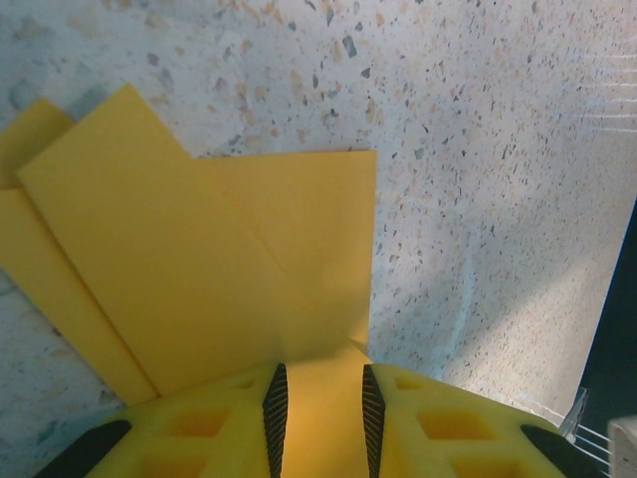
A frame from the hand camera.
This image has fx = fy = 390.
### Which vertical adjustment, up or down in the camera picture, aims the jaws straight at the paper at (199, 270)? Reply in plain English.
In my own camera frame, to point at the paper at (199, 270) I have to go up.

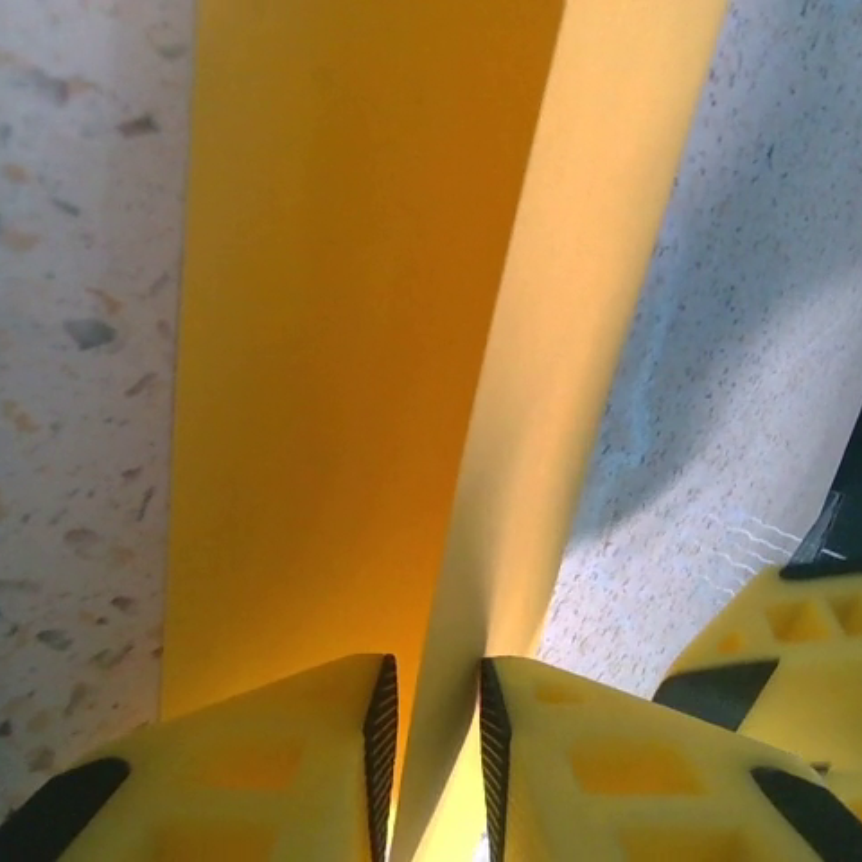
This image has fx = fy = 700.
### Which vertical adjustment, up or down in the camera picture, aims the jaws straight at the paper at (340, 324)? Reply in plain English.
In my own camera frame, to point at the paper at (340, 324) I have to go up.

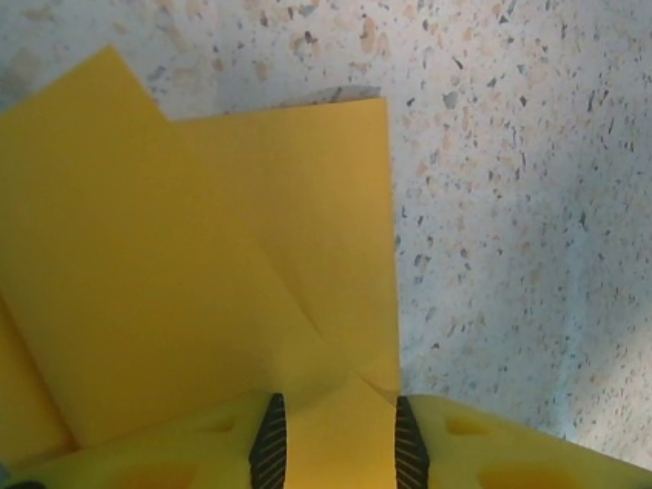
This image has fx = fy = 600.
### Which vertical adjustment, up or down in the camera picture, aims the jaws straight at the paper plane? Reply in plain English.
In my own camera frame, to point at the paper plane I have to go up.

